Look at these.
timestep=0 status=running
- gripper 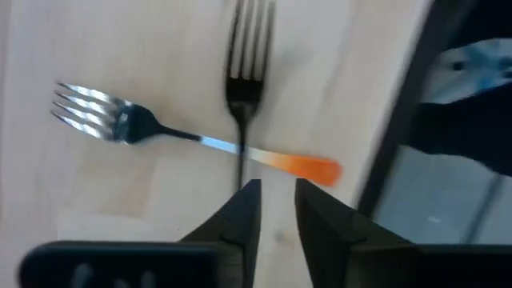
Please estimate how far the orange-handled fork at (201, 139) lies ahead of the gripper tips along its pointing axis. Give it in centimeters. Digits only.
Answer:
4.2
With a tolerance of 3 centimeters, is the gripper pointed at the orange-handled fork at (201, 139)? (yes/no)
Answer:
no
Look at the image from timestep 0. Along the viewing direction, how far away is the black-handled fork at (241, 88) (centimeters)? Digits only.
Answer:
14.8
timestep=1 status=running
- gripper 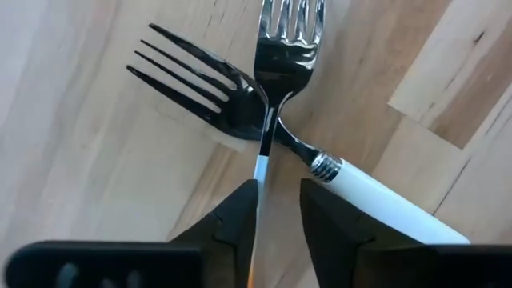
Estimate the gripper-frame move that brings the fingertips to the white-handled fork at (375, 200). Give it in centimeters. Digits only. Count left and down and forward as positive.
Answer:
(-3.7, +0.0, -0.7)
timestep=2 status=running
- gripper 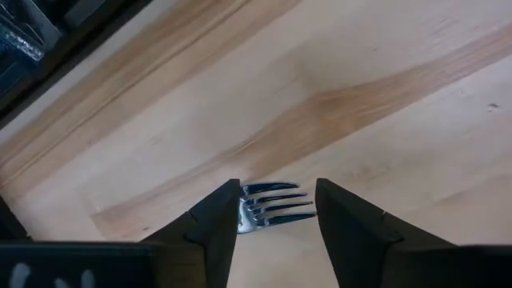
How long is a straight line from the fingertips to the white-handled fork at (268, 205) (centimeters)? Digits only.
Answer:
1.7
